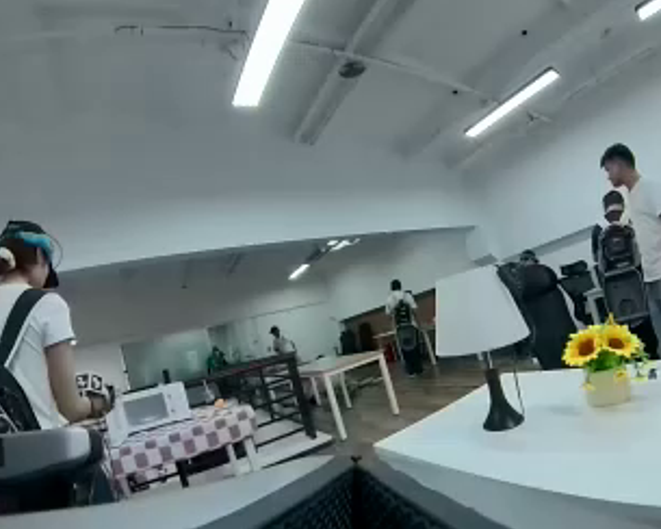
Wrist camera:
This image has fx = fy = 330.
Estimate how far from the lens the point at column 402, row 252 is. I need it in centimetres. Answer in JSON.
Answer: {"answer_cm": 594}
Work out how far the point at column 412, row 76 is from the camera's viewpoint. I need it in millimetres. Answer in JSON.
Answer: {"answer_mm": 3316}
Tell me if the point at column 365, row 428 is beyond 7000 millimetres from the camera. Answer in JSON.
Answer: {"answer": false}
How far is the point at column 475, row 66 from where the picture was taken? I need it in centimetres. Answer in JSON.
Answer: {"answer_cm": 323}
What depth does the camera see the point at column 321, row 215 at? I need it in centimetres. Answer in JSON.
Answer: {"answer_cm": 387}
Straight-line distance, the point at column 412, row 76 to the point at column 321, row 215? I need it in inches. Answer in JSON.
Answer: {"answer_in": 73}
